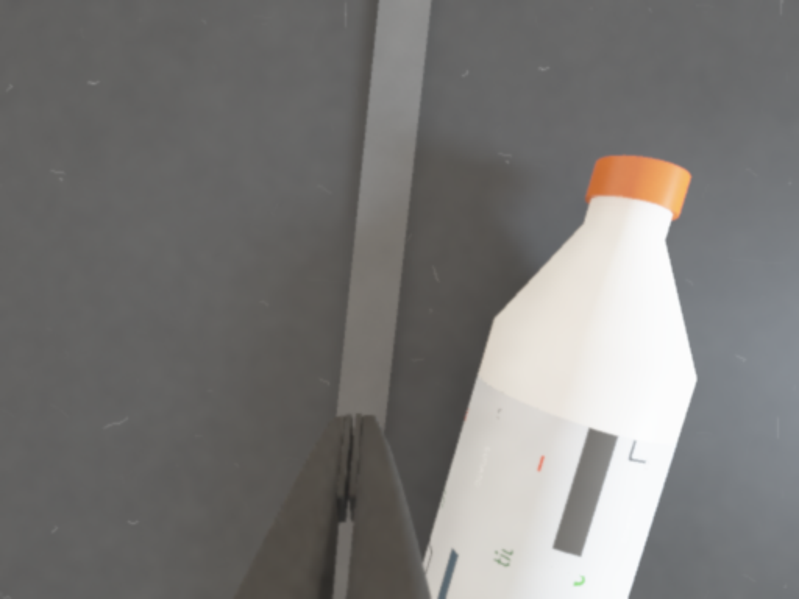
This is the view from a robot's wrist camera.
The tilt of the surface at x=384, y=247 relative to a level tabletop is 0°.
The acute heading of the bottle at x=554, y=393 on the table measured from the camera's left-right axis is 74°.
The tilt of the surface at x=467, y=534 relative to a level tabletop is 58°.
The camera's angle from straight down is 5°.
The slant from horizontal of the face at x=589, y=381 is 20°.
